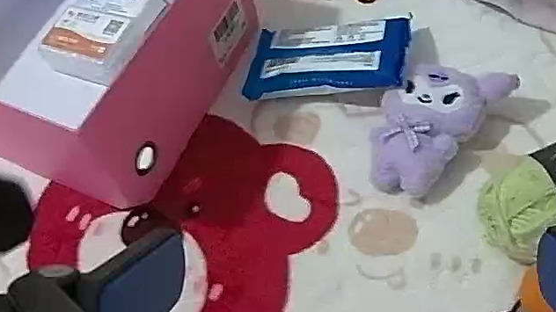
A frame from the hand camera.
Left/right direction to push the open pink box at 152,116 to the blue packet at 331,59: right.
direction to move the blue packet at 331,59 to reach the purple plush toy at 428,128, left or right: right
Considering only the image's vertical axis, the way the open pink box at 152,116 lies from the blue packet at 331,59 is down.
Vertical direction of the purple plush toy at 428,128 from the white carton at 102,24 in the frame: down
Horizontal move in the image needed to bring the blue packet at 331,59 to the white carton at 102,24: left.
